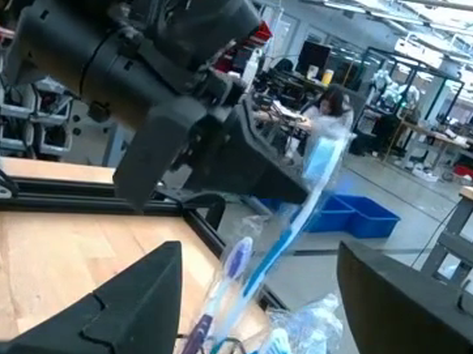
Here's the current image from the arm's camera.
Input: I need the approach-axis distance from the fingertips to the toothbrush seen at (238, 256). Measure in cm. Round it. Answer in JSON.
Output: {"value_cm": 15}
